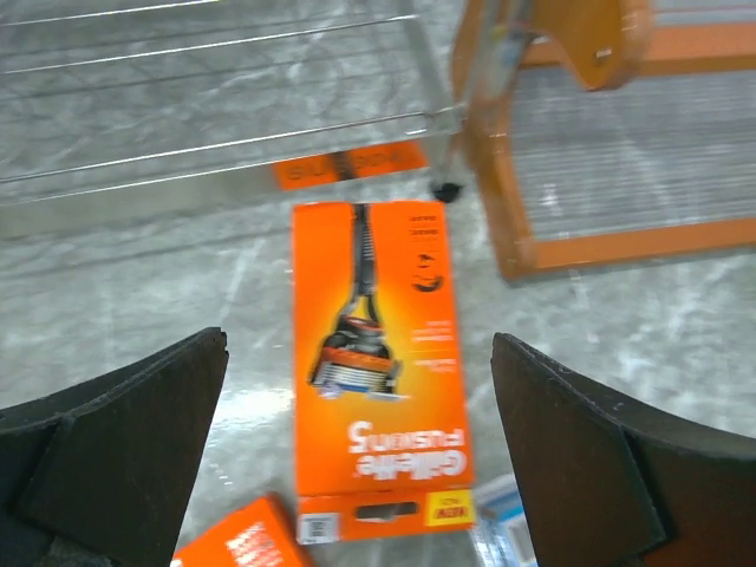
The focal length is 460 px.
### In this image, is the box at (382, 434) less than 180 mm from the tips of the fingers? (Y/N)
Y.

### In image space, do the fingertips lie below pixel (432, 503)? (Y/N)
N.

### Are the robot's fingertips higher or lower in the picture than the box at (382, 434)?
Higher.

